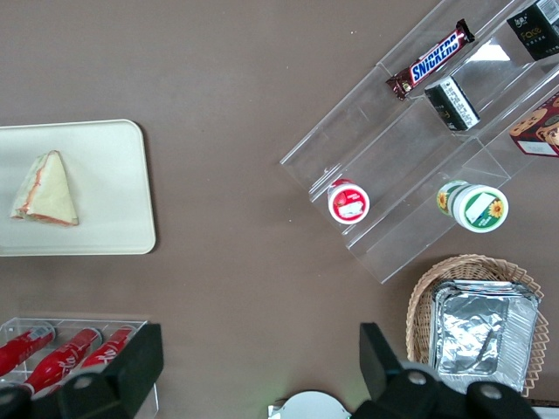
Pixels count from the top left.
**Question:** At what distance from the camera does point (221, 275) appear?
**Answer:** I'd say 0.666 m.

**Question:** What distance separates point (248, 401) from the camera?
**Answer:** Estimated at 0.719 m.

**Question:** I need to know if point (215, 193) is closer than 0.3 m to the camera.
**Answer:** No

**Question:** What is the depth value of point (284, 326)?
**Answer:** 0.678 m or so.

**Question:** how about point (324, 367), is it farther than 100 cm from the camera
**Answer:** No

